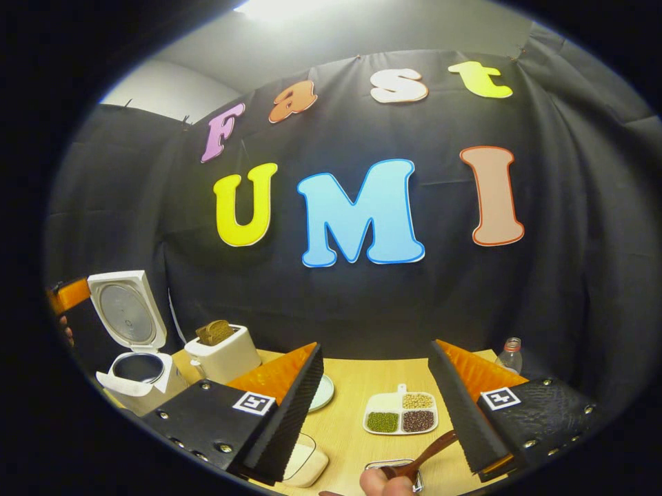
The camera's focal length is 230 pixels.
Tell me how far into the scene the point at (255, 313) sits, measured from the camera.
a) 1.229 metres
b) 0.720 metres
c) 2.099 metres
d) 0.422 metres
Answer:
b)
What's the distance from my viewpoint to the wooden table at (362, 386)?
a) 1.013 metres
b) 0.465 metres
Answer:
b)
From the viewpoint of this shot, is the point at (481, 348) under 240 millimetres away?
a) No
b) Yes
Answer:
a)
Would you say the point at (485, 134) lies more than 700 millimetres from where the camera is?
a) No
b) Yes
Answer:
a)
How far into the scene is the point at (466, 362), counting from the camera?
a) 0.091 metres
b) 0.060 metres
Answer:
a)
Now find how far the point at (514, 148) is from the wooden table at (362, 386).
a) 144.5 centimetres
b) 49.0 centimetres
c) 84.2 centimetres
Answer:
c)
